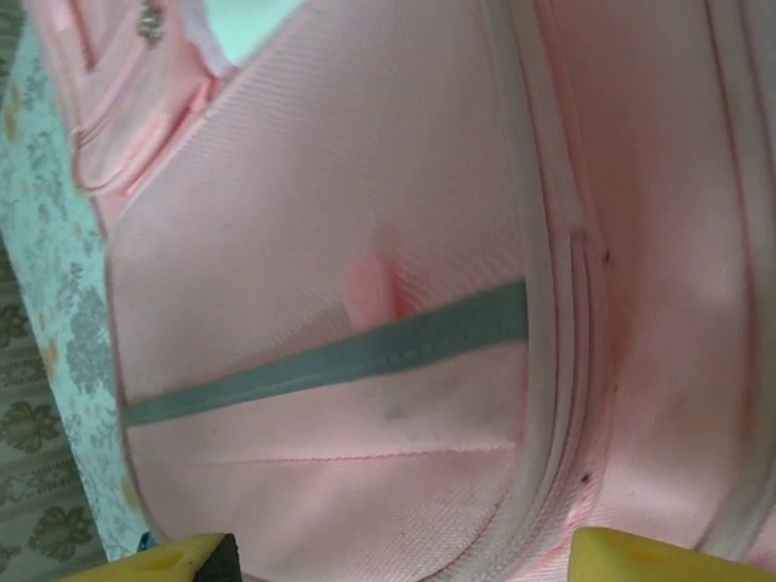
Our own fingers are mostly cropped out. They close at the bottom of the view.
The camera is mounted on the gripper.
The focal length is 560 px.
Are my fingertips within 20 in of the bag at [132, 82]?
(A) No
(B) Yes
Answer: B
